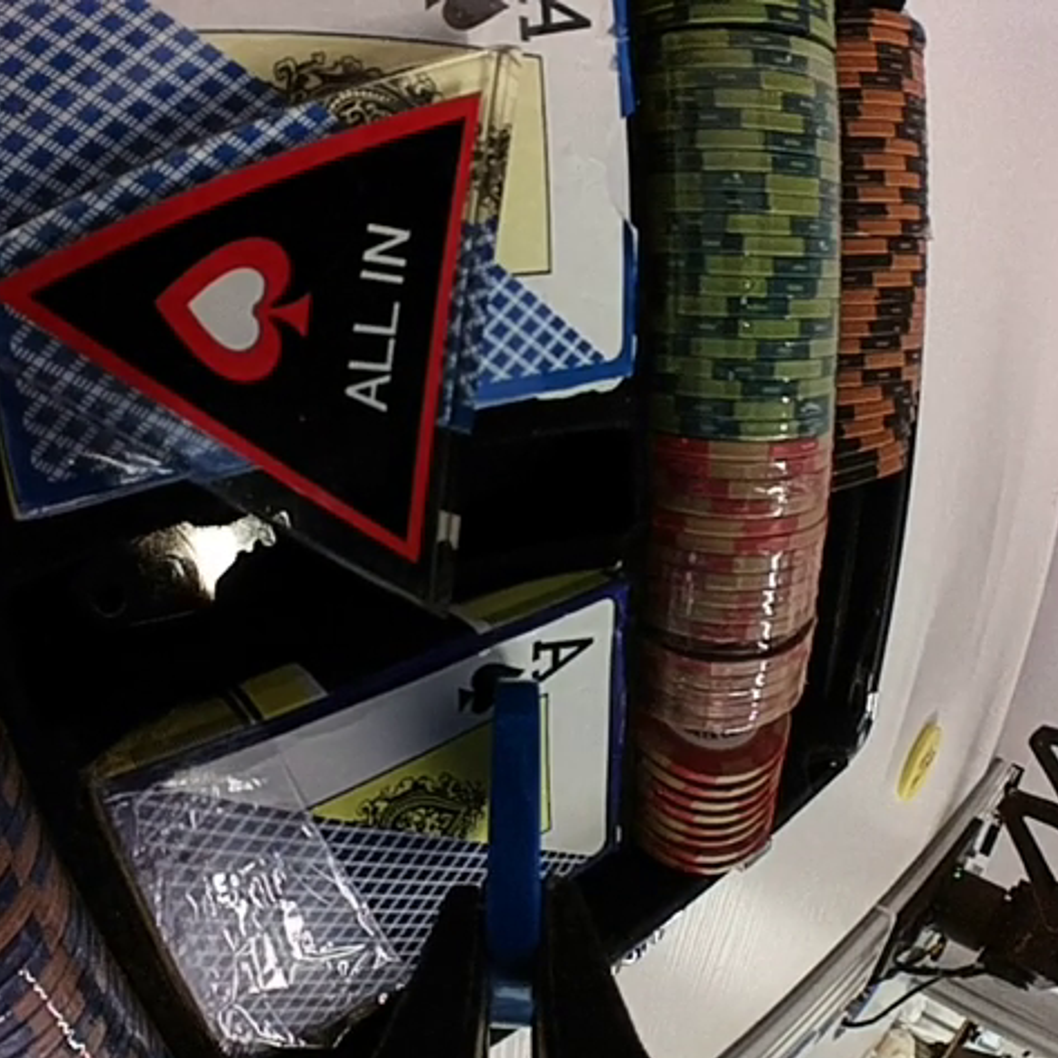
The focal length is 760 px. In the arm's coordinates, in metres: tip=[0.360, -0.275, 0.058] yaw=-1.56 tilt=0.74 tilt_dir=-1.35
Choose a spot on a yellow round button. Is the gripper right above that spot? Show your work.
Yellow round button: at (927, 743)
Where the gripper would land: (403, 829)
Gap right in the image ≈ 0.359 m
Gap up in the image ≈ -0.162 m, after correcting for the viewing angle (in raw pixels, the point is above the landing spot)
Image right, in the arm's axes = (cos(yaw), sin(yaw)) = (cos(-1.56), sin(-1.56)) = (0.011, -1.000)
Image up, in the arm's axes = (-sin(yaw), cos(yaw)) = (1.000, 0.011)
Move = gap right · image right + gap up · image up = 0.359 · (0.011, -1.000) + (-0.162) · (1.000, 0.011) = (-0.158, -0.361) m
Target = tip + move = (0.360, -0.275) + (-0.158, -0.361) = (0.202, -0.636) m
Distance to move = √((-0.158)² + (-0.361)²) = 0.394 m
Lined up (within 0.02 m)? 0.394 ≥ 0.02, so no
